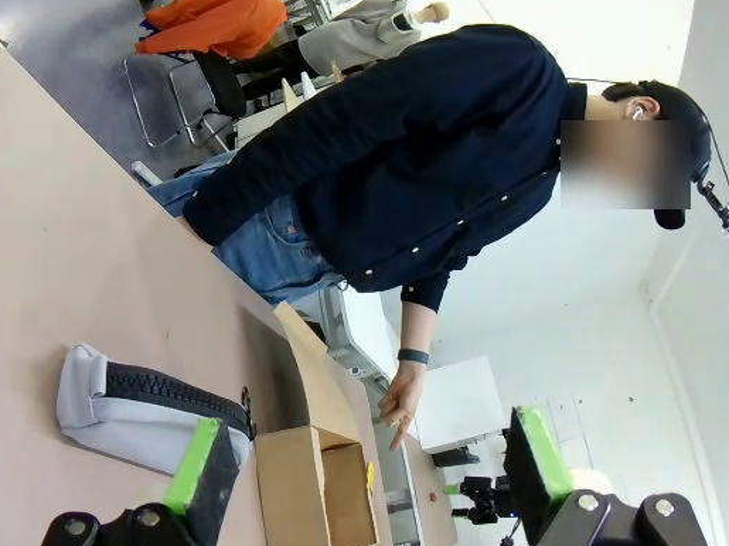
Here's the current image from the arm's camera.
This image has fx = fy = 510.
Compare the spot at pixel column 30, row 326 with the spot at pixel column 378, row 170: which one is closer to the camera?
The spot at pixel column 30, row 326.
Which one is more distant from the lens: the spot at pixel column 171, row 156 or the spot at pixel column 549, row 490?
The spot at pixel column 171, row 156.
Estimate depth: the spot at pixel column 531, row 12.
239.7 cm.
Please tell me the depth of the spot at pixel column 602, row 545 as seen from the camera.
8.6 cm.
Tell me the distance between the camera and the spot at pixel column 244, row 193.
75.0 cm.
